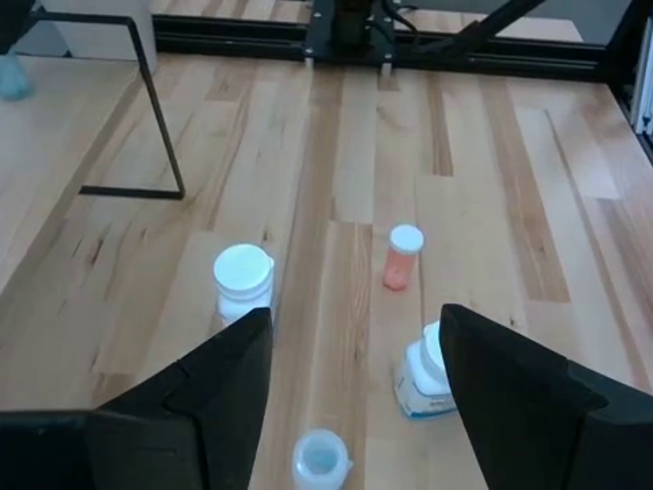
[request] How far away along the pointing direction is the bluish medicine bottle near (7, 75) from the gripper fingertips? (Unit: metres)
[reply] Still 0.220 metres.
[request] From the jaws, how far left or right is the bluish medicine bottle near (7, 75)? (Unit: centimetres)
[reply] Something like 21.8 centimetres to the left.
